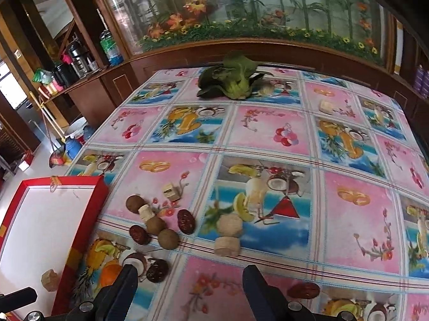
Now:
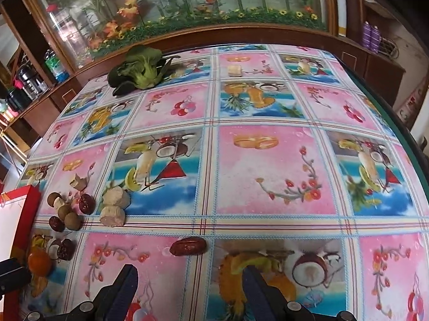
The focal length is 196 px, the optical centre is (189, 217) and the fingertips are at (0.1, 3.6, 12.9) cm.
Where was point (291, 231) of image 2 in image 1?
[372, 284]
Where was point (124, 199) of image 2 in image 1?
[241, 230]
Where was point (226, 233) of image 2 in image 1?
[331, 281]
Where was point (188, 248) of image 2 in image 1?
[309, 294]
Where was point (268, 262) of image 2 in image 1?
[355, 308]
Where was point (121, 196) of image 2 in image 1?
[241, 227]
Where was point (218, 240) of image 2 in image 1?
[325, 287]
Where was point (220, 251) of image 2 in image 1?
[325, 296]
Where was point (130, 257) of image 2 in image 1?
[243, 293]
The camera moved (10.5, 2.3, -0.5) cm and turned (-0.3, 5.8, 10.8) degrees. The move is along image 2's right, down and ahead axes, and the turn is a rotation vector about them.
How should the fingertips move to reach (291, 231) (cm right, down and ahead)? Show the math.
In image 1: (372, 284)
Lens distortion: too large to triangulate
Depth by eye ≈ 15.7 cm
Right of the camera ≈ 9.0 cm
Down from the camera ≈ 1.2 cm
From the fingertips = (right, down, depth) - fingertips = (9.0, 1.2, 15.7) - (0.1, 3.6, 12.9) = (8.9, -2.4, 2.8) cm
Between the fingers? no
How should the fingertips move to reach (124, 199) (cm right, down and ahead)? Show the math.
In image 1: (241, 230)
Lens distortion: small
With the camera's turn undone = (241, 230) rotated by (0.3, -5.8, -10.8) degrees = (222, 221)
Disparity in x = 222 - 124 = 98 px
Pixels from centre = 222 - 189 = 33 px
Depth = (focal length · move right - pixels from centre · move ahead) / disparity = (196 · 10.5 - 33 · (-0.5)) / 98 = (2058 - (-16.5)) / 98 = 2074.5 / 98 = 21.2 cm
Right of the camera ≈ -7.3 cm
Down from the camera ≈ -2.0 cm
From the fingertips = (right, down, depth) - fingertips = (-7.3, -2.0, 21.2) - (0.1, 3.6, 12.9) = (-7.4, -5.6, 8.3) cm
Between the fingers? no
